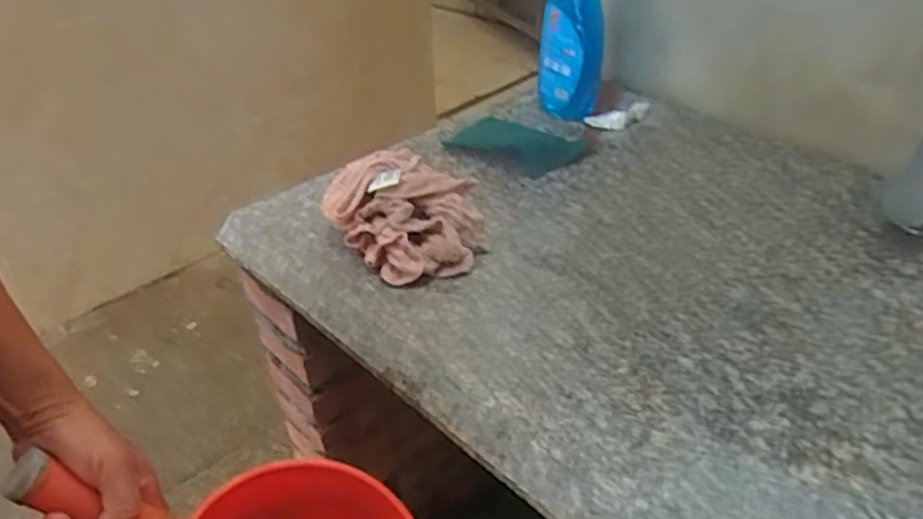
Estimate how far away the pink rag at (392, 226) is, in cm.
60.5
